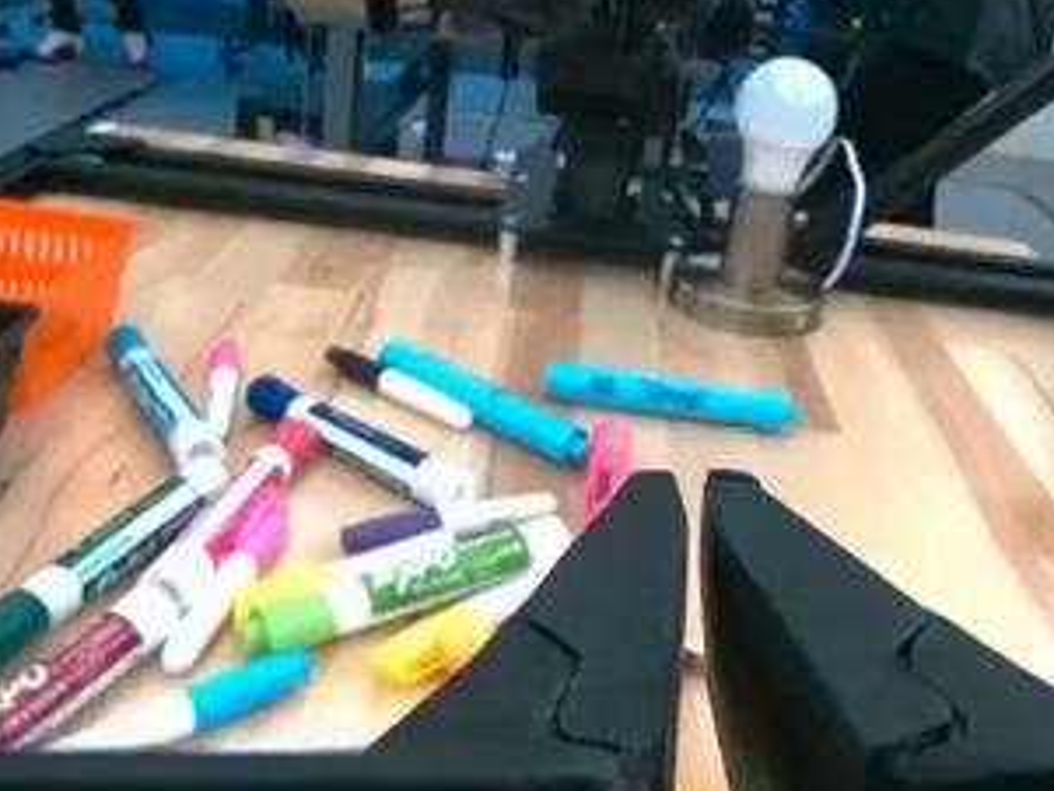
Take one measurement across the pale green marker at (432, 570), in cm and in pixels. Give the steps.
Actual size ≈ 11.7 cm
Endpoints: (244, 631), (561, 529)
Size in the image = √((561 − 244)² + (631 − 529)²) = 333 px
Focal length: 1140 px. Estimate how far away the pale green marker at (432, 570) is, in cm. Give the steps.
Distance = focal length × actual size ÷ size in the image = 1140 × 11.7 ÷ 333 = 40.1 cm
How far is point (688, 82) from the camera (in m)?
0.707
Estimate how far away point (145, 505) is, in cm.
39.1
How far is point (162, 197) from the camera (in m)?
0.739
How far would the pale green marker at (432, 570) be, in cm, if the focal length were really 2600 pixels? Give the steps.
Distance = focal length × actual size ÷ size in the image = 2600 × 11.7 ÷ 333 = 91.4 cm
